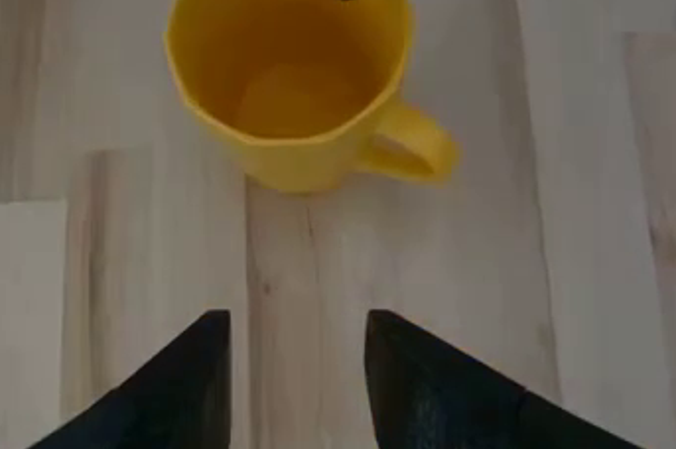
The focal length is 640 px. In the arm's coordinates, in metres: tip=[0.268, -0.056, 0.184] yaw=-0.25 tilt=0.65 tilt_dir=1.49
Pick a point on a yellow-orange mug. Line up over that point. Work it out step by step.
Yellow-orange mug: at (288, 58)
Going straight down, the gripper lands at: (330, 397)
Gap right in the picture ≈ -0.013 m
Gap up in the picture ≈ 0.156 m
Picture right, in the arm's axes = (cos(yaw), sin(yaw)) = (cos(-0.25), sin(-0.25)) = (0.969, -0.247)
Picture up, in the arm's axes = (-sin(yaw), cos(yaw)) = (0.247, 0.969)
Move = gap right * picture right + gap up * picture up = -0.013 * (0.969, -0.247) + 0.156 * (0.247, 0.969) = (0.026, 0.154) m
Goal = tip + move = (0.268, -0.056) + (0.026, 0.154) = (0.294, 0.098) m
Distance to move = sqrt(0.026^2 + 0.154^2) = 0.156 m
Lined up already (within 0.02 m)? 0.156 >= 0.02, so no
